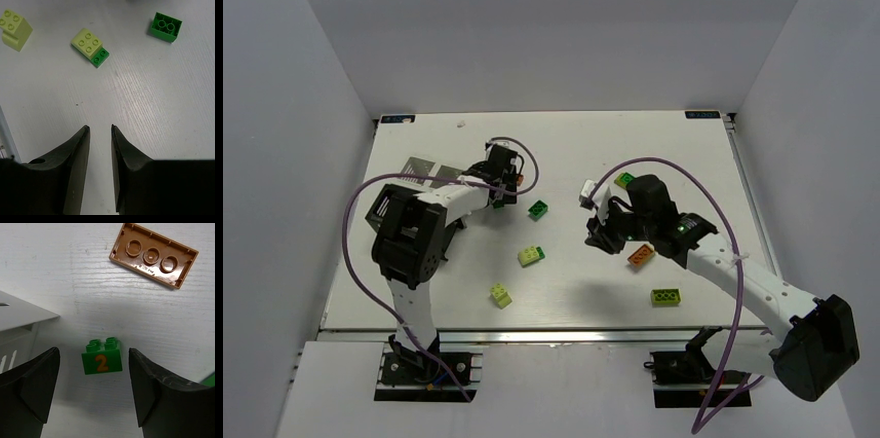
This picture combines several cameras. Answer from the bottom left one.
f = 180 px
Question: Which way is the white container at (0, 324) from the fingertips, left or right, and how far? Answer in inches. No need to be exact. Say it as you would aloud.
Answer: two inches left

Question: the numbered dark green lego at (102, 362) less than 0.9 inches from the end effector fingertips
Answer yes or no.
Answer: yes

